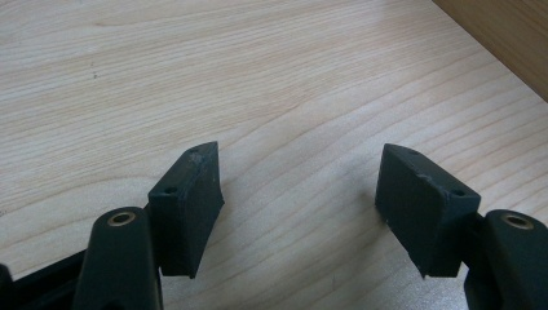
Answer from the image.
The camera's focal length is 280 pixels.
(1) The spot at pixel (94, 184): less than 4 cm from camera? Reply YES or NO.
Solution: NO
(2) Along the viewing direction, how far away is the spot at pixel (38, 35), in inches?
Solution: 6.0 in
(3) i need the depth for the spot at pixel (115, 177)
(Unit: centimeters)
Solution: 11.2 cm
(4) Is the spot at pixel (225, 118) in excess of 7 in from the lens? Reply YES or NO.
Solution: NO
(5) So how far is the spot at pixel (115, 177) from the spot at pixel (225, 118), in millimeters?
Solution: 51 mm
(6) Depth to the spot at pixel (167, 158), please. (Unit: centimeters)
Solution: 11.7 cm
